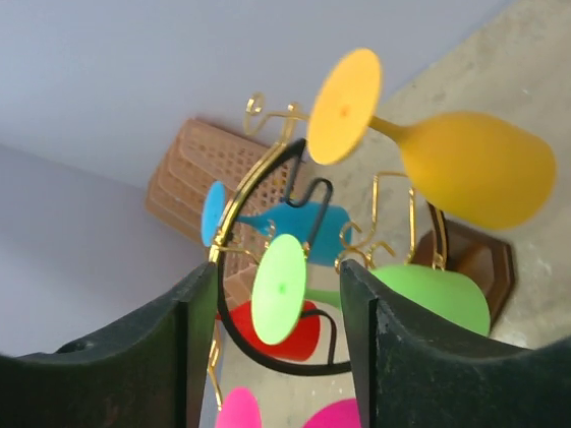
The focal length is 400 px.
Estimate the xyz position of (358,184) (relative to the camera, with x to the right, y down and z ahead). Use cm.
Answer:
(12.6, -5.1, 69.5)

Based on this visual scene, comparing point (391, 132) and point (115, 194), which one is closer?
point (391, 132)

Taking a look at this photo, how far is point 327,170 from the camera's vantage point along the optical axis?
2.630 ft

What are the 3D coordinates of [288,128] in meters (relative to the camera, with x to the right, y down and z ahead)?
(0.003, -0.074, 0.348)

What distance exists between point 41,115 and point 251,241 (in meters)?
0.512

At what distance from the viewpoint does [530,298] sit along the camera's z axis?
38.7cm

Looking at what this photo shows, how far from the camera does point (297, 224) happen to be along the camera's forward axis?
0.467 metres

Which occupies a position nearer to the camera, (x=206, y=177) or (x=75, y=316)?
(x=206, y=177)

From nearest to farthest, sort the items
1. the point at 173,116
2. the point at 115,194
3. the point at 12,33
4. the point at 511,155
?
1. the point at 511,155
2. the point at 12,33
3. the point at 173,116
4. the point at 115,194

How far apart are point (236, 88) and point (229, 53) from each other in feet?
0.261

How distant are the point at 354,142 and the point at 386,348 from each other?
162mm

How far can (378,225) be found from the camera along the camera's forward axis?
61.8cm

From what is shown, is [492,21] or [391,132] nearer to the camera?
[391,132]

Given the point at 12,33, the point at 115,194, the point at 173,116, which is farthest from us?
the point at 115,194

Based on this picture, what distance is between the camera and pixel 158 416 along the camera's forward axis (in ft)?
0.254

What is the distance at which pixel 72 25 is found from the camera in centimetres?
61.4

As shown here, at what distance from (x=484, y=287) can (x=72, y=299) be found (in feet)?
2.843

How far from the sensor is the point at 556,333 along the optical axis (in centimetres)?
35.9

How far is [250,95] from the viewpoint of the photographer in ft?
2.375

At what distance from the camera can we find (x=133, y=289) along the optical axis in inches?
38.94

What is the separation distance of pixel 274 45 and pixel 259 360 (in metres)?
0.463

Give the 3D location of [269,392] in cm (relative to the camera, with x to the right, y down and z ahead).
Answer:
(-3.2, 34.5, 76.0)

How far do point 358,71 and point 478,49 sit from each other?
0.387 m
